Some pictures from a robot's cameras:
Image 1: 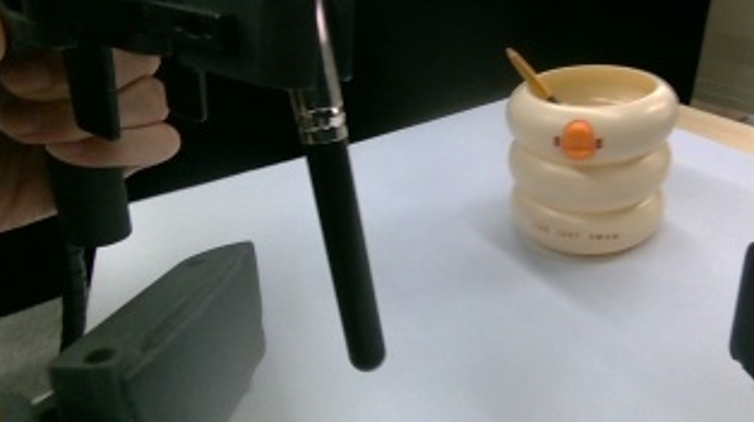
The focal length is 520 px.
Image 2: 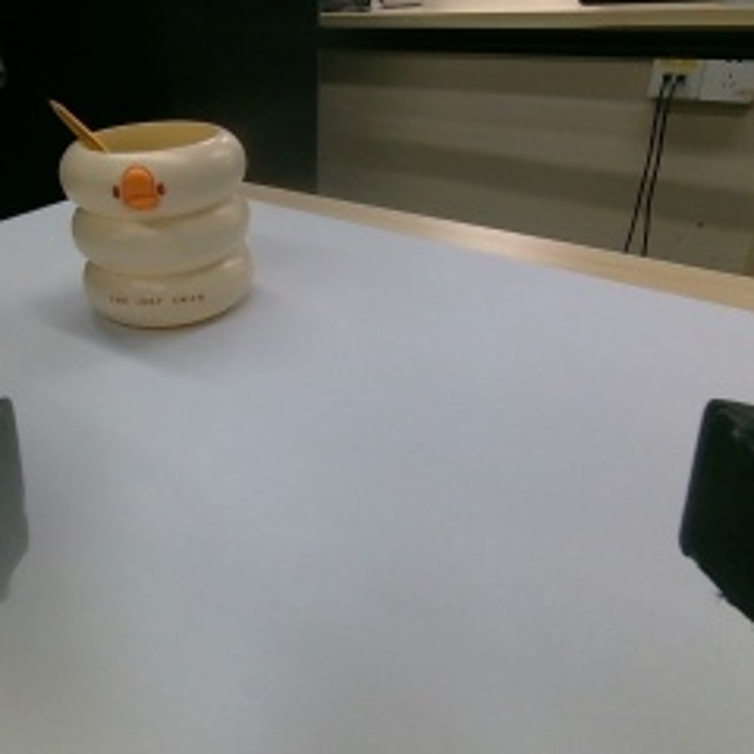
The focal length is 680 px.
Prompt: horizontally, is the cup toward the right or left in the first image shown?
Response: right

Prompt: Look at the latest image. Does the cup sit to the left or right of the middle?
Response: left

